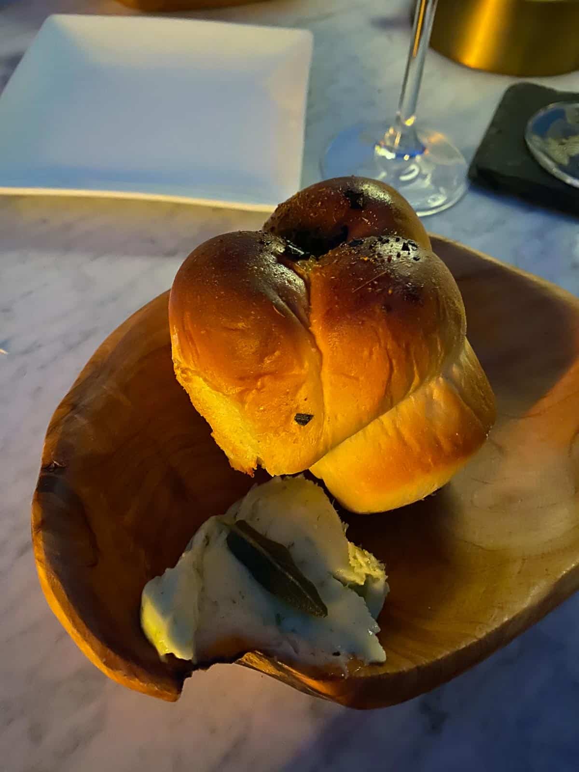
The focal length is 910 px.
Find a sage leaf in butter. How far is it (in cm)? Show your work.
Pixel: (274, 568)
Opposite edges: (226, 523), (326, 616)
Span in pixels = √((326 - 226)² + (616 - 523)²) = 137 px
Physical span ≈ 4.0 cm
Depth = focal length · physical span / span in pixels = 910 · 4.0 / 137 = 26.6 cm
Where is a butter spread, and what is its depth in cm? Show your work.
Pixel: (248, 609)
Opposite edges: (141, 607), (382, 570)
Span in pixels = √((382 - 141)² + (607 - 570)²) = 244 px
Physical span ≈ 7.0 cm
Depth = focal length · physical span / span in pixels = 910 · 7.0 / 244 = 26.1 cm
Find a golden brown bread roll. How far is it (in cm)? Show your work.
Pixel: (329, 344)
Opposite edges: (225, 235), (449, 474)
Span in pixels = √((449 - 225)² + (474 - 235)²) = 328 px
Physical span ≈ 9.4 cm
Depth = focal length · physical span / span in pixels = 910 · 9.4 / 328 = 26.1 cm
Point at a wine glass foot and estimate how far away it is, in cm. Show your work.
Pixel: (398, 169)
Opposite edges: (329, 146), (466, 185)
Span in pixels = √((466 - 329)² + (185 - 146)²) = 142 px
Physical span ≈ 7.0 cm
Depth = focal length · physical span / span in pixels = 910 · 7.0 / 142 = 44.9 cm
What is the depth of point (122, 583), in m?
0.262
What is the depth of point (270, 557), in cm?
26.7
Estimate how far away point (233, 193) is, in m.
0.400
